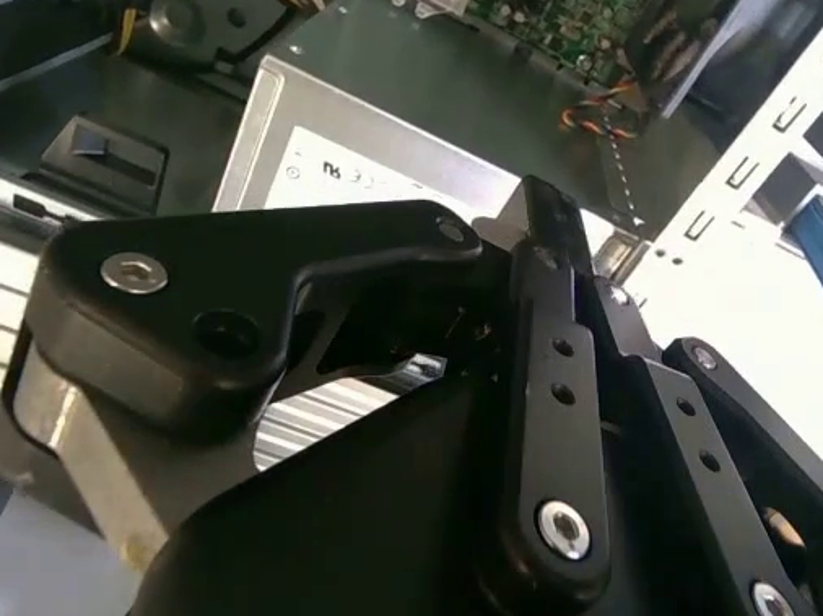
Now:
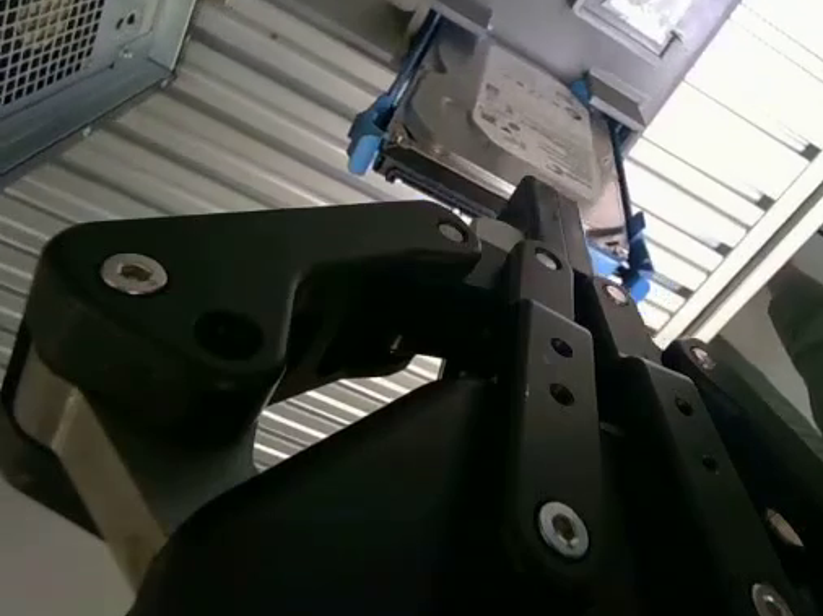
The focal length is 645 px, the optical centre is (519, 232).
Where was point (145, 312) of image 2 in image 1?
on the gripper
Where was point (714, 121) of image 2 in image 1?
out of view
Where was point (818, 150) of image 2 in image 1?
out of view
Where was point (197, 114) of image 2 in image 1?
hidden
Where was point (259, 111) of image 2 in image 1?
hidden
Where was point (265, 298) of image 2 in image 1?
on the gripper
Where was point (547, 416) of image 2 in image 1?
on the gripper
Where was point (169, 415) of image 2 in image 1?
on the gripper
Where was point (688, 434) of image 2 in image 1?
on the gripper
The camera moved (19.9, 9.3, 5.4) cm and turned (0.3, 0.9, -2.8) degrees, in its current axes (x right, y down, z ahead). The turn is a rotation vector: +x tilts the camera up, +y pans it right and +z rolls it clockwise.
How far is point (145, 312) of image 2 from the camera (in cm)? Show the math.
Same point in image 1: it moves with the camera, so can't triangulate
Estimated depth ≈ 6.6 cm
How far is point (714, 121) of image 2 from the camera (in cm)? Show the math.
Same point in image 1: out of view, so can't triangulate
Estimated depth ≈ 36.8 cm
